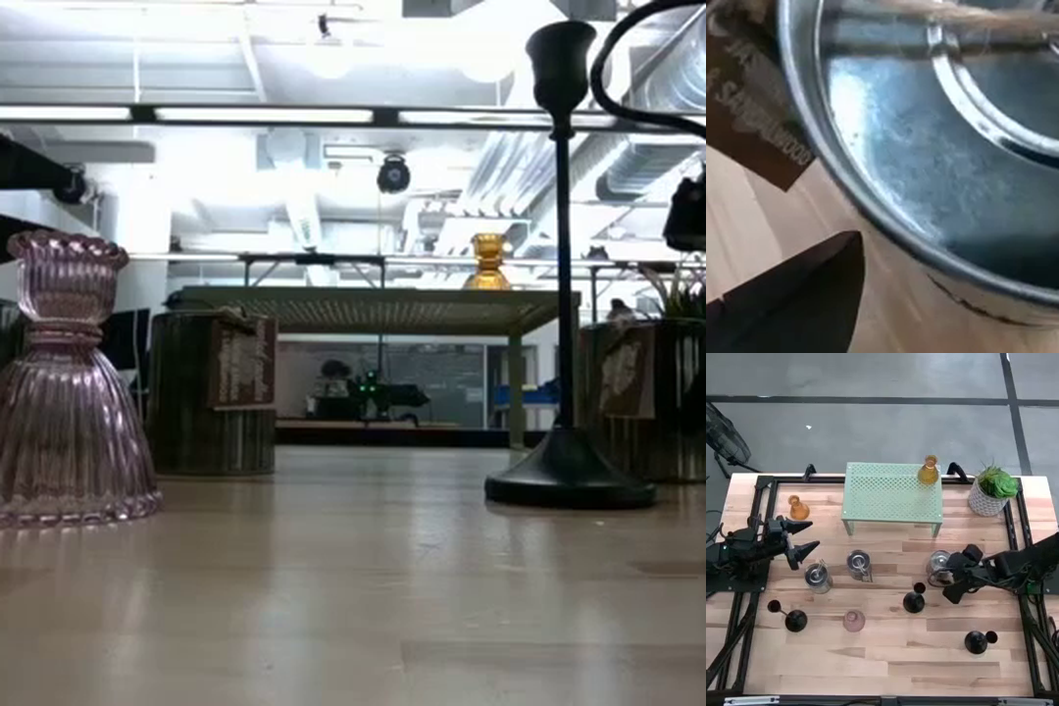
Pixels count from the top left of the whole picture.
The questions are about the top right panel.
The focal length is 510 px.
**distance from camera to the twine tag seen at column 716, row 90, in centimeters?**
Looks like 8.5 centimeters.

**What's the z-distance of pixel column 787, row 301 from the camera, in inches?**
I'd say 3.1 inches.

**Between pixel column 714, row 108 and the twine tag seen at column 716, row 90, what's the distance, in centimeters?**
0.3 centimeters or so.

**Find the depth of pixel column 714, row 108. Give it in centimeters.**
Roughly 8.7 centimeters.

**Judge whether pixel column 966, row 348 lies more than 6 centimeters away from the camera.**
yes

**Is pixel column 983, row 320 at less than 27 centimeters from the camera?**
yes

